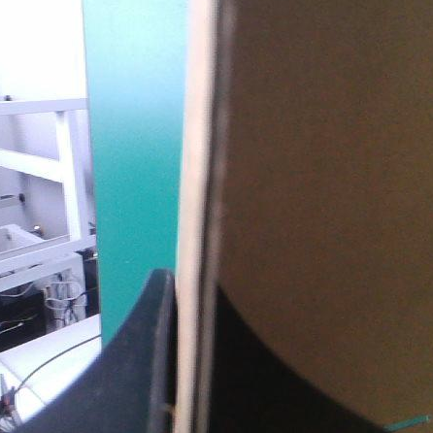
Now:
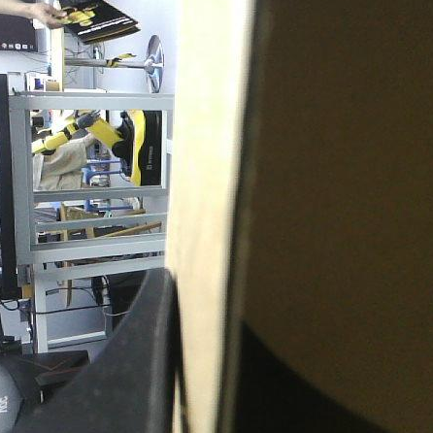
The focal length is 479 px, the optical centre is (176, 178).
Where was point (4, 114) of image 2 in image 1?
out of view
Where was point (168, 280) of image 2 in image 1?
on the gripper
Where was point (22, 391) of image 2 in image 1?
out of view
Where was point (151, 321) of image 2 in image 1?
on the gripper
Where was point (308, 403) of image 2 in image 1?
on the gripper
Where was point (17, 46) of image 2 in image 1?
out of view
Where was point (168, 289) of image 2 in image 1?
on the gripper
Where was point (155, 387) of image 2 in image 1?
on the gripper
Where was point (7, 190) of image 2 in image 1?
out of view
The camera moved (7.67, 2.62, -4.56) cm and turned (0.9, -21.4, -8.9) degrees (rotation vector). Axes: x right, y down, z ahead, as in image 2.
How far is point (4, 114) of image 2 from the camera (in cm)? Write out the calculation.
In image 1: out of view, so can't triangulate
Estimated depth: about 112.5 cm
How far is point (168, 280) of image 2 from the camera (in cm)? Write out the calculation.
In image 1: it moves with the camera, so can't triangulate
Estimated depth: about 10.8 cm
